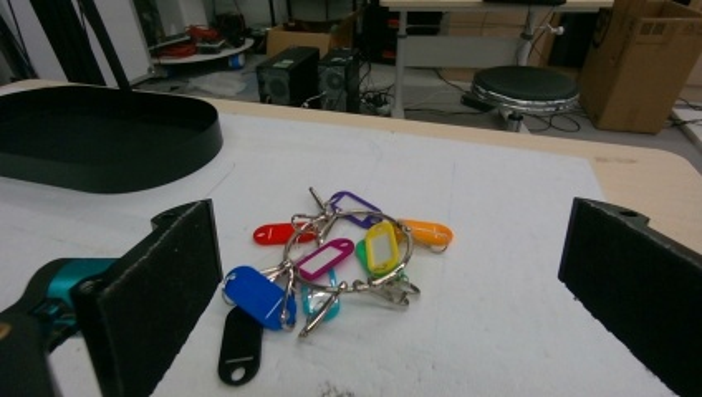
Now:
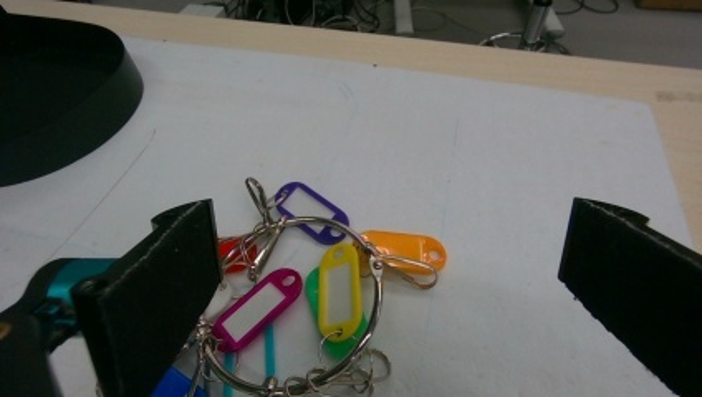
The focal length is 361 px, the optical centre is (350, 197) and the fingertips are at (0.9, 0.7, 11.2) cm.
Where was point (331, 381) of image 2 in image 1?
[381, 284]
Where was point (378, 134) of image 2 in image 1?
[399, 169]
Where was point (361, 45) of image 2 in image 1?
[382, 122]
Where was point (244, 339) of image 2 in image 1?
[316, 273]
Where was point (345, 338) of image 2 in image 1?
[387, 270]
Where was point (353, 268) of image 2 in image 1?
[390, 235]
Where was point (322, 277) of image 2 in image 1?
[367, 242]
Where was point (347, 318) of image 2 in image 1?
[389, 258]
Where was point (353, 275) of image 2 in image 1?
[391, 238]
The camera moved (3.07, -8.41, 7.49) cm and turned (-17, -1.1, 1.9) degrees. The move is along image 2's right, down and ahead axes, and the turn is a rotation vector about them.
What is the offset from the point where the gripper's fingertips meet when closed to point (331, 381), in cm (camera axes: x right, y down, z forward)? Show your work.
Match in image 1: (381, 284)
Lens distortion: small
Corrected for the turn = (381, 284) rotated by (17, 1.1, -1.9) degrees = (388, 174)
Disparity in y = 174 − 381 = -207 px
Pixels from centre = 174 − 197 = -23 px
Depth = (focal length × move down − pixels from centre × move ahead) ÷ disparity = (361 × (-8.41) − (-23) × 7.49) ÷ (-207) = (-3036.01 − (-172.27)) ÷ (-207) = -2863.74 ÷ (-207) = 13.8 cm
Right of the camera = (x − centre x) × depth ÷ focal length = (331 − 350) × 13.8 ÷ 361 = -0.7 cm
Down from the camera = (y − centre y) × depth ÷ focal length = (381 − 197) × 13.8 ÷ 361 = 7.0 cm
From the fingertips = (right, down, depth) − fingertips = (-0.7, 7.0, 13.8) − (0.9, 0.7, 11.2) = (-1.6, 6.3, 2.6) cm
If I closed now, would that point be between the fingertips? no
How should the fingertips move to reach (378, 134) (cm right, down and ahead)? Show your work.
Match in image 1: (399, 169)
Lens distortion: small
Corrected for the turn = (399, 169) rotated by (17, 1.1, -1.9) degrees = (407, 53)
Disparity in y = 53 − 134 = -81 px
Pixels from centre = 53 − 197 = -144 px
Depth = (focal length × move down − pixels from centre × move ahead) ÷ disparity = (361 × (-8.41) − (-144) × 7.49) ÷ (-81) = (-3036.01 − (-1078.56)) ÷ (-81) = -1957.45 ÷ (-81) = 24.2 cm
Right of the camera = (x − centre x) × depth ÷ focal length = (378 − 350) × 24.2 ÷ 361 = 1.9 cm
Down from the camera = (y − centre y) × depth ÷ focal length = (134 − 197) × 24.2 ÷ 361 = -4.2 cm
From the fingertips = (right, down, depth) − fingertips = (1.9, -4.2, 24.2) − (0.9, 0.7, 11.2) = (1.0, -4.9, 13.0) cm
If I closed now, would that point be between the fingertips? no
